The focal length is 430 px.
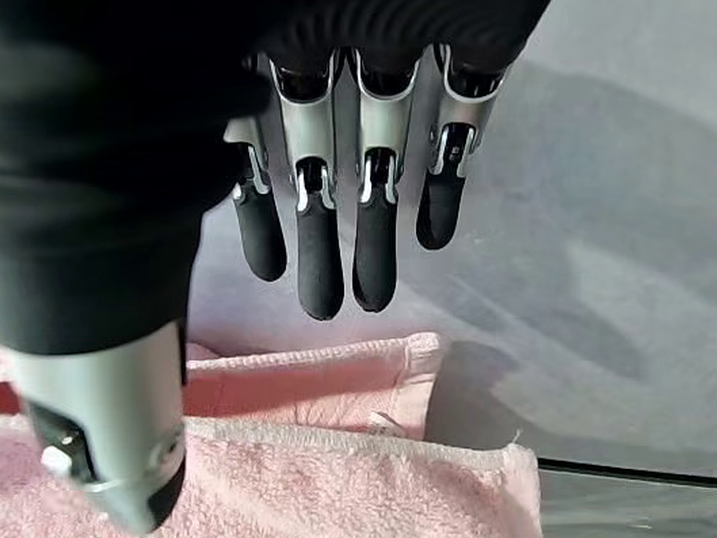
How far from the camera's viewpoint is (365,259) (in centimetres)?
14.9

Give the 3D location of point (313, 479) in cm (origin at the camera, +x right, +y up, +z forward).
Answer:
(-2.0, -9.4, 19.1)

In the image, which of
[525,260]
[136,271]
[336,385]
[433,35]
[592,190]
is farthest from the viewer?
[336,385]

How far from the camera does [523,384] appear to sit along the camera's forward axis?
0.894ft

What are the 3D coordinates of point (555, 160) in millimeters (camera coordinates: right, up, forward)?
(75, 41, 168)

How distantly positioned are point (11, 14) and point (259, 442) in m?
0.181

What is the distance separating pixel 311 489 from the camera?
0.621ft

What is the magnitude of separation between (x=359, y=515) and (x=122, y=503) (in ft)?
0.427

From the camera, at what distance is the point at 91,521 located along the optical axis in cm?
18.6

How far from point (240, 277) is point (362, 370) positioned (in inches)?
3.26

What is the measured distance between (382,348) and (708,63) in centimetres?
17.1

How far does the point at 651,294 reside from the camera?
0.709 feet

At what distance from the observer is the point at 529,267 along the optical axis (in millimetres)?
206

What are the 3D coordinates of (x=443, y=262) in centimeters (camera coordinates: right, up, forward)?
(4.0, 0.3, 20.4)

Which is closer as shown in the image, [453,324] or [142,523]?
[142,523]

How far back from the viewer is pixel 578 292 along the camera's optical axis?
0.216 m

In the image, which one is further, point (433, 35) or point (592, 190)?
point (592, 190)

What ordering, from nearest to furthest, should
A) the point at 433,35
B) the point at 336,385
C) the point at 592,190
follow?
the point at 433,35 < the point at 592,190 < the point at 336,385

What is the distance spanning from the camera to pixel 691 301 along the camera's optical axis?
0.219 meters

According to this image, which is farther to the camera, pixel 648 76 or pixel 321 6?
pixel 648 76

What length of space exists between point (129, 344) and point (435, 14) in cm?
7.8

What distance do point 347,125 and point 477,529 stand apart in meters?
0.171

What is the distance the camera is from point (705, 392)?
10.76 inches
